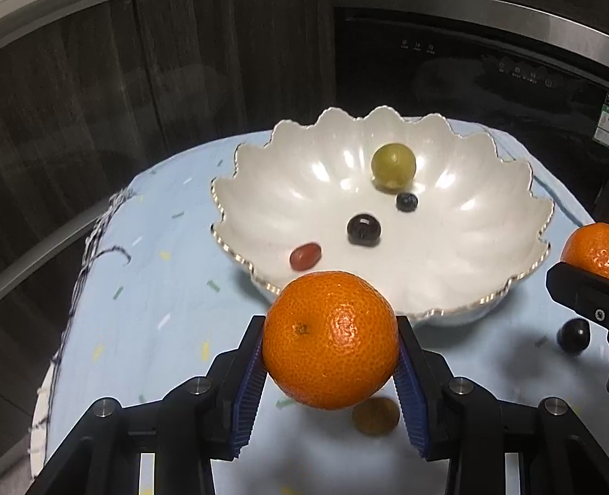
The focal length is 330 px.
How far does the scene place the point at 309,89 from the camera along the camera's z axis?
2.297 feet

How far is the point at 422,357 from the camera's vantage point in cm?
8.5

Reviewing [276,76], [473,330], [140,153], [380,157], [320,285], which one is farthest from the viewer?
[276,76]

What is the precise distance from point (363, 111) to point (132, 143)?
48.6cm

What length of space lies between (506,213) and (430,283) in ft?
0.34

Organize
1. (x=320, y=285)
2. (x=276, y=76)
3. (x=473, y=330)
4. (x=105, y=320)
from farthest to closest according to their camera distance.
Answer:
(x=276, y=76), (x=105, y=320), (x=473, y=330), (x=320, y=285)

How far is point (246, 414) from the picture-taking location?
0.08 metres

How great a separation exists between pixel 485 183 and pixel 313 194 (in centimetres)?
18.1

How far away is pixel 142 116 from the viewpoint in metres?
0.46

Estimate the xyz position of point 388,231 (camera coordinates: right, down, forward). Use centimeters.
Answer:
(7.7, -1.4, 29.6)

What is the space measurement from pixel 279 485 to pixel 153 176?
396 mm

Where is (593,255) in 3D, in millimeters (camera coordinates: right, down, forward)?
(124, 4, 101)

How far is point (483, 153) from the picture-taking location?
0.30 m

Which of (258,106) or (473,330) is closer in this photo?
(473,330)

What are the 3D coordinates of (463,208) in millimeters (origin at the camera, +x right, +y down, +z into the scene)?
(162, -39, 306)

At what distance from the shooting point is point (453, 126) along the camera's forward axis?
1.450ft

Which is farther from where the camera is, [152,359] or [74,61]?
[74,61]

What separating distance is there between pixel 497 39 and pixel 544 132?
0.570ft

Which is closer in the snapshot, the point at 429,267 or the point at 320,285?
the point at 320,285

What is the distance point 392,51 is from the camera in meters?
0.54

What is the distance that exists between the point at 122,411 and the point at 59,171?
1.626 ft

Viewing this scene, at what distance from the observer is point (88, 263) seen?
0.29 meters

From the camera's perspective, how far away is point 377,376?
0.09 metres
